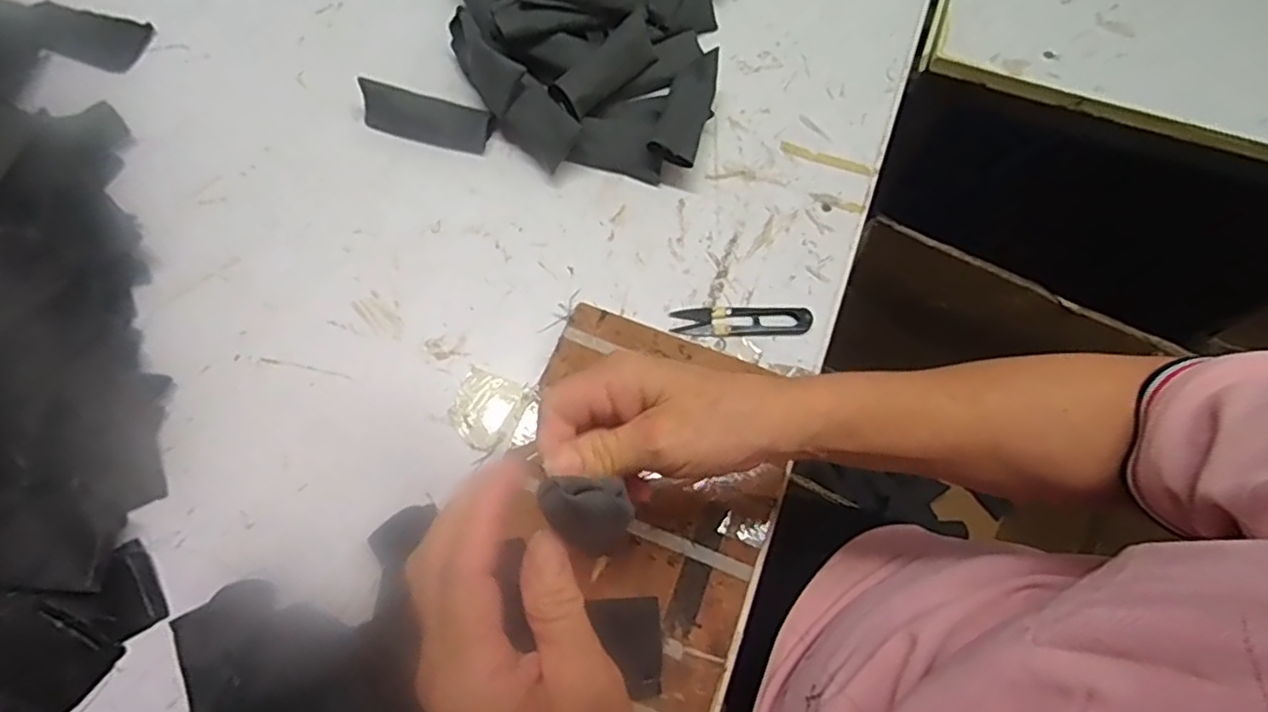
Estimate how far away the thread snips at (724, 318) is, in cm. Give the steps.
Endpoints: (669, 317), (813, 317)
True span ≈ 10.5 cm
Span in the image = 813 − 669 = 144 px
Focal length ≈ 670 px
Distance = focal length × true span ÷ span in the image = 670 × 10.5 ÷ 144 = 48.9 cm
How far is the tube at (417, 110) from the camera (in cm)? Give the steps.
Endpoints: (364, 101), (490, 136)
True span ≈ 10.7 cm
Span in the image = √((490 − 364)² + (136 − 101)²) = 131 px
Distance = focal length × true span ÷ span in the image = 670 × 10.7 ÷ 131 = 54.7 cm
